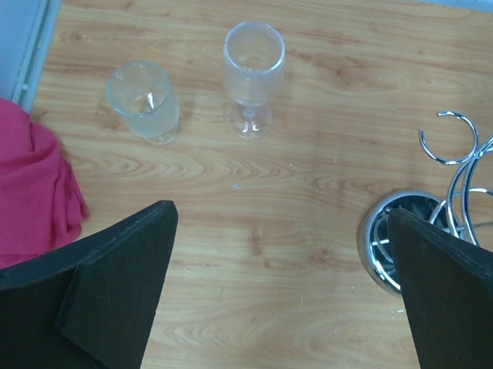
After spinning the image half a turn, is the tumbler on the right-hand side? -> Yes
If this photo were printed across a two-page spread, which page would the tumbler be on, left or right? -> Left
